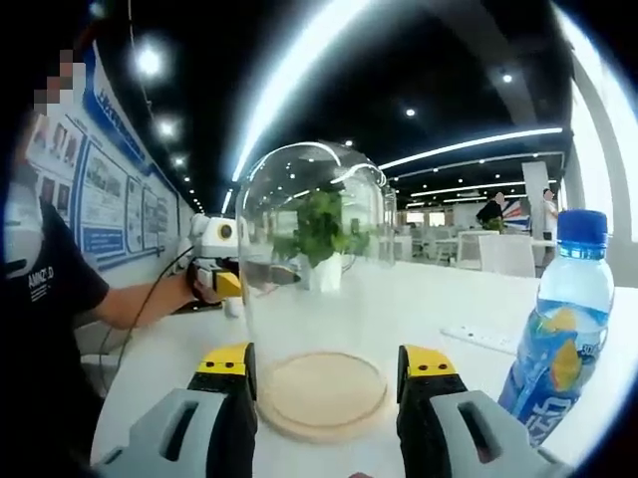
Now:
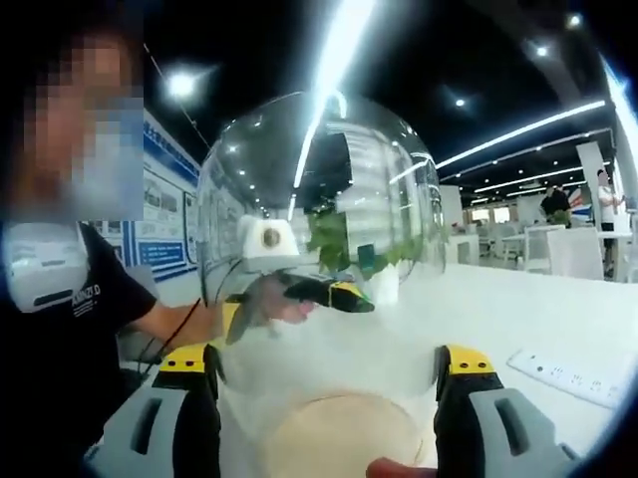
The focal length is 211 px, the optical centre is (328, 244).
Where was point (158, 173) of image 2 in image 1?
[107, 153]
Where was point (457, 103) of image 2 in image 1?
[406, 114]
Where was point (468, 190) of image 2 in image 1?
[404, 194]
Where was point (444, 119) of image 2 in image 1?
[391, 126]
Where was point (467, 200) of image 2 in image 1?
[402, 203]
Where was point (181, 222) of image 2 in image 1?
[123, 208]
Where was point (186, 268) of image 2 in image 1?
[126, 258]
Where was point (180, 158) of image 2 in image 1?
[129, 139]
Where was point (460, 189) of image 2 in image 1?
[396, 192]
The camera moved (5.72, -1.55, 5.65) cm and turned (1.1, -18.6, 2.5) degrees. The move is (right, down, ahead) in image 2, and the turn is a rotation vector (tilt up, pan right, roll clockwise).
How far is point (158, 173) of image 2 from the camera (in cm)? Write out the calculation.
Match in image 1: (107, 153)
Lens distortion: too large to triangulate
Depth by eye ≈ 169.7 cm
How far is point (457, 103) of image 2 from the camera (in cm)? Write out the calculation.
Match in image 1: (406, 114)
Lens distortion: too large to triangulate
Depth by eye ≈ 203.1 cm
